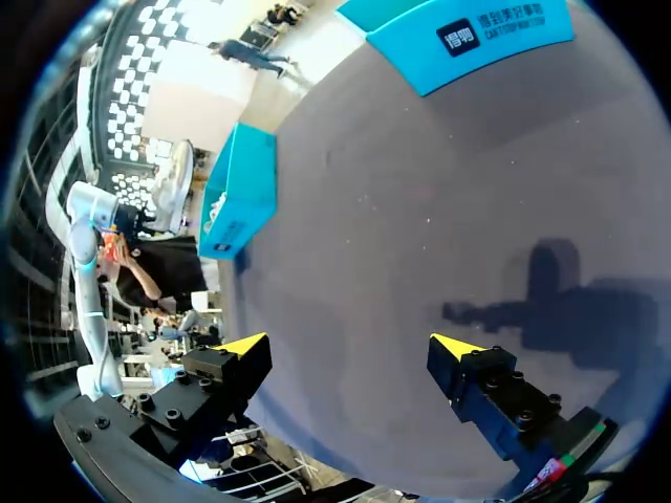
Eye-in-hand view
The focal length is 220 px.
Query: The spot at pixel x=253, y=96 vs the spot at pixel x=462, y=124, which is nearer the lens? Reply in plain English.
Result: The spot at pixel x=462, y=124 is in front.
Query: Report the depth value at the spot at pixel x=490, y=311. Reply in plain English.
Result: Looks like 201 millimeters.
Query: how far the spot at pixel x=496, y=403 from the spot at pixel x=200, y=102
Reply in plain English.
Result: Straight line: 6334 millimeters.
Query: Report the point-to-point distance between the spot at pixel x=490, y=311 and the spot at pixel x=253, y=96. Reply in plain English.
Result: Around 6109 millimeters, point to point.
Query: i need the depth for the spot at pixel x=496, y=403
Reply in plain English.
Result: Looks like 43 millimeters.
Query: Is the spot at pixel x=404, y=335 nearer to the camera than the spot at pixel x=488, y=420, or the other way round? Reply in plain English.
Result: That would be the spot at pixel x=488, y=420.
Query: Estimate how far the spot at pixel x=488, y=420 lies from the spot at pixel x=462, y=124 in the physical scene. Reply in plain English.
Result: Straight line: 312 millimeters.
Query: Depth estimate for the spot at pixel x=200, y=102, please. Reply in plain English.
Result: I'd estimate 3435 millimeters.
